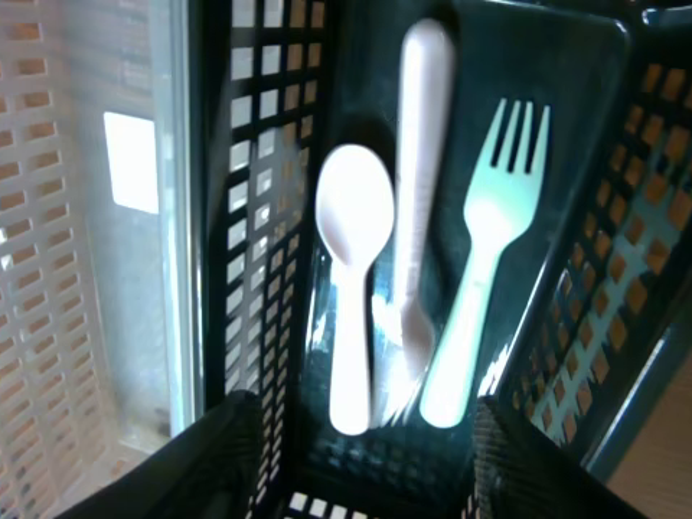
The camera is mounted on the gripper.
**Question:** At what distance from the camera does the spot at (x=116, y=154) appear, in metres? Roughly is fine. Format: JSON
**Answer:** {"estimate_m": 0.22}

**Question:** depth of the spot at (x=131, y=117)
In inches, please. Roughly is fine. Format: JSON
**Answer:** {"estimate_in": 8}

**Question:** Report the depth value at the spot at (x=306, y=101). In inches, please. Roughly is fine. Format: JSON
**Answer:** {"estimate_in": 6}

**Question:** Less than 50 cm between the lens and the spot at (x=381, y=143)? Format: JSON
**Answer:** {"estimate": true}

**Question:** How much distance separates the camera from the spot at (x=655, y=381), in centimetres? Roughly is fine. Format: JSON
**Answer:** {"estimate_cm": 11}

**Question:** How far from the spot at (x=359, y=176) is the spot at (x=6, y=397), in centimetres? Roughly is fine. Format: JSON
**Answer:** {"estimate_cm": 20}

